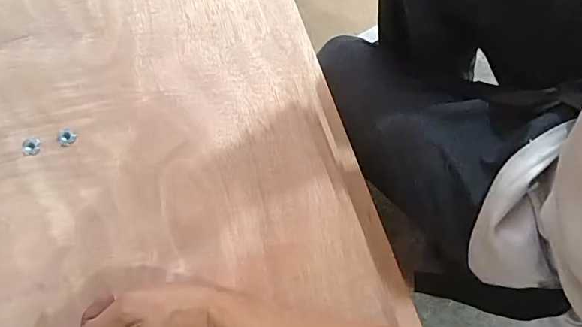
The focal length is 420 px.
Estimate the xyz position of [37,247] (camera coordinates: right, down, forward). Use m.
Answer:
(-0.232, 0.077, 0.387)

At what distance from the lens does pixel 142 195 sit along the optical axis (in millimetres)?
396

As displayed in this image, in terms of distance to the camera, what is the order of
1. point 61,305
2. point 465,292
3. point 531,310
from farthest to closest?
point 465,292, point 531,310, point 61,305

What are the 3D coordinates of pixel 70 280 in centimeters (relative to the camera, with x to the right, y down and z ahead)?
(-19.6, 10.4, 37.6)

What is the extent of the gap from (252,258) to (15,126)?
26.7 cm

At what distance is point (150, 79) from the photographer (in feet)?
1.399

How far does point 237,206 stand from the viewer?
0.393 metres

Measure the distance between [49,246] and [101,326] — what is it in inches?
4.72

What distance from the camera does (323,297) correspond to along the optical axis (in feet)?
1.217

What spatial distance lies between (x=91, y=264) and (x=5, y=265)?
0.081 m

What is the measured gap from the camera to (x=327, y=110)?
0.547 meters

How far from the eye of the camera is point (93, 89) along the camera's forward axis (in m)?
0.423

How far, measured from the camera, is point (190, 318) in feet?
1.018

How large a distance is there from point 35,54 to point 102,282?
0.243 m

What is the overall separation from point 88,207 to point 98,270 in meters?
0.060

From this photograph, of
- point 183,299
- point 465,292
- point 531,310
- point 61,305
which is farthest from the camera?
point 465,292

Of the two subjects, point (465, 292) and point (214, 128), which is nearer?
point (214, 128)

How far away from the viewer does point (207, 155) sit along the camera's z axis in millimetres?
406

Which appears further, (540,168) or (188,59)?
(188,59)

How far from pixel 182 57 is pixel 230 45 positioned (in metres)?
0.050

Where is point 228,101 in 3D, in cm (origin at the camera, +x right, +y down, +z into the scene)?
(-6.2, -6.2, 42.0)

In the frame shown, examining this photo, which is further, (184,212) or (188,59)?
(188,59)

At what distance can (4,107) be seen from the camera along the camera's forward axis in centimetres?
41.6
